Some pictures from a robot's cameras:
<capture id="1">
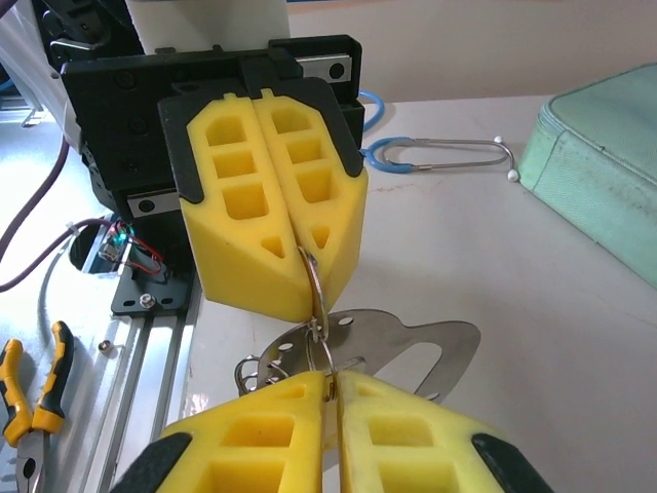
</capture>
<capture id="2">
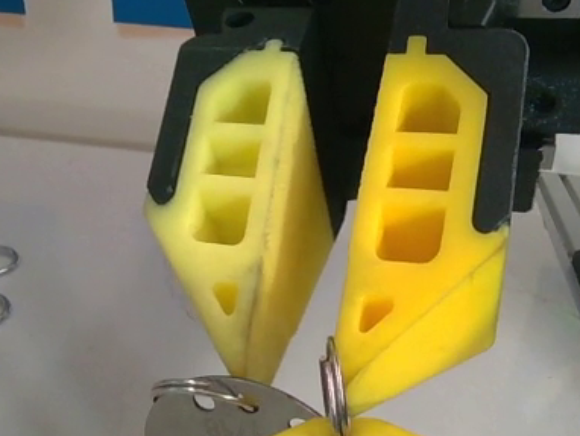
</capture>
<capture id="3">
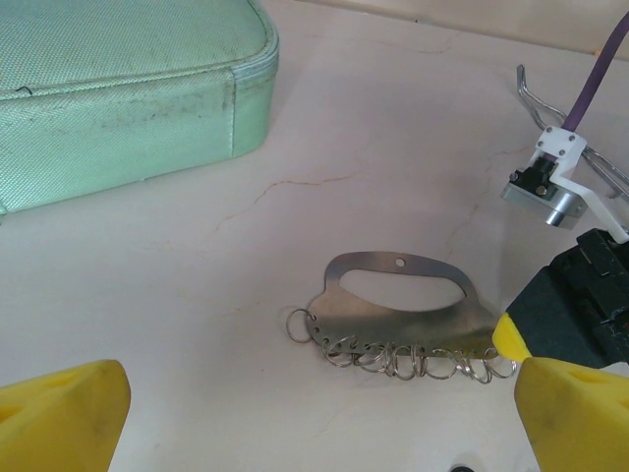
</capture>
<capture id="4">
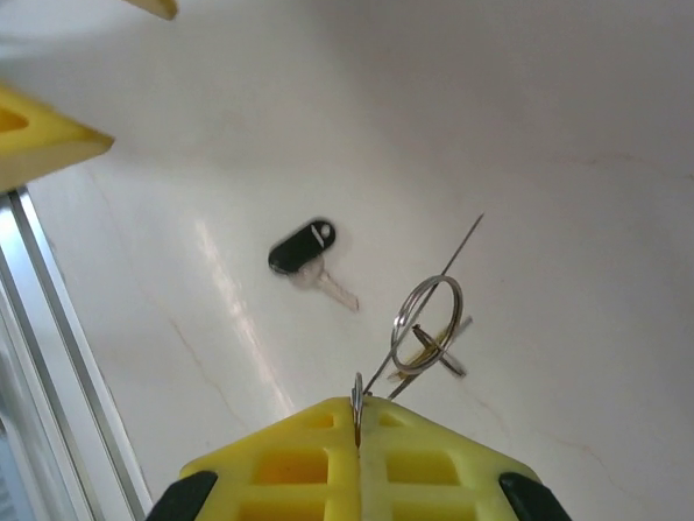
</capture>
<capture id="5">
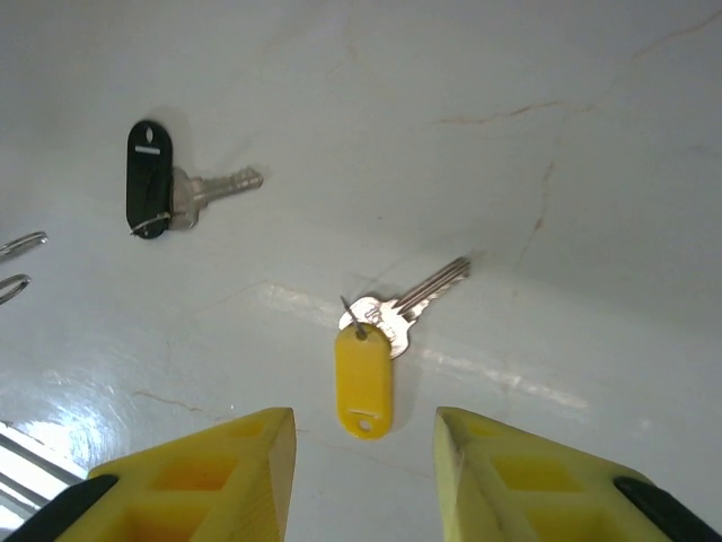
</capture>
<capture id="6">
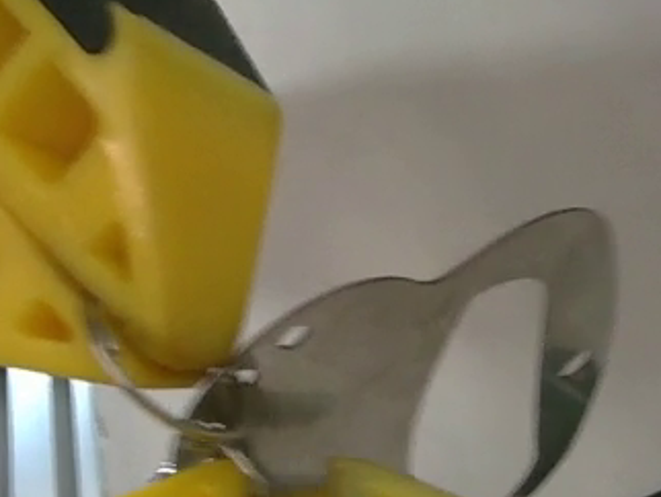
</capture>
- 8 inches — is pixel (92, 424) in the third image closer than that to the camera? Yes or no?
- yes
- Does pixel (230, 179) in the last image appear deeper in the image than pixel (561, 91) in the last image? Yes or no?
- no
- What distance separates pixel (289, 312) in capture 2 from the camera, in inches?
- It's 4.6 inches away.
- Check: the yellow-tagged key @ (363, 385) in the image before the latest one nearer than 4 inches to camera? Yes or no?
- no
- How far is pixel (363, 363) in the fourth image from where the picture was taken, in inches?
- 11.2 inches from the camera.
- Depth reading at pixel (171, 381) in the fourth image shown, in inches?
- It's 12.2 inches away.
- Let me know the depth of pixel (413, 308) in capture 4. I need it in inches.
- The depth is 11.0 inches.
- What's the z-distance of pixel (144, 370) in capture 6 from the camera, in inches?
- 3.4 inches.
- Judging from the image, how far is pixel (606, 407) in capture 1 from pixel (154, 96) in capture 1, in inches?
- Around 14.3 inches.
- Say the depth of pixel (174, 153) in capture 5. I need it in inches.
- Close to 7.0 inches.
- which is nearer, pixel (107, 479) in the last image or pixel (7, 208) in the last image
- Should be pixel (7, 208) in the last image.
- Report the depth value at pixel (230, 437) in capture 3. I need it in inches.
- The depth is 8.6 inches.
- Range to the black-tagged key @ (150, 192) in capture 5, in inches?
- The black-tagged key @ (150, 192) in capture 5 sits about 7.1 inches away.
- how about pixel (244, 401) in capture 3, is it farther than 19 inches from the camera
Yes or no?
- no
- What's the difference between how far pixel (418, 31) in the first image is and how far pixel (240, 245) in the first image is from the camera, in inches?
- My estimate is 19.1 inches.
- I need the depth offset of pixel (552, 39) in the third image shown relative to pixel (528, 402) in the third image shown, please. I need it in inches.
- Pixel (552, 39) in the third image shown is 20.0 inches farther back.
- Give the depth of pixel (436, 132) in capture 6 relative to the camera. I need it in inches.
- Roughly 12.8 inches.
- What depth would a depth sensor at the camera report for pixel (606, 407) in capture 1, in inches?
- About 12.0 inches from the camera.
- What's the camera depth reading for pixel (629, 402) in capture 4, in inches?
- Maybe 9.9 inches.
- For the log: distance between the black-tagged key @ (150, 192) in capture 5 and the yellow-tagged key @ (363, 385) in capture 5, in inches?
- It's about 4.6 inches.
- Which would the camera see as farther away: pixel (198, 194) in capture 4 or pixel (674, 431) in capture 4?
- The more distant is pixel (198, 194) in capture 4.
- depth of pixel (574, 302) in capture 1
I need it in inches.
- The camera is 14.5 inches from pixel (574, 302) in capture 1.
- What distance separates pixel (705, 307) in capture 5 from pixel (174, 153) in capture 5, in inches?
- The distance is about 7.5 inches.
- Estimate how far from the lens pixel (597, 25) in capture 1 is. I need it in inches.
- Pixel (597, 25) in capture 1 sits about 23.5 inches away.
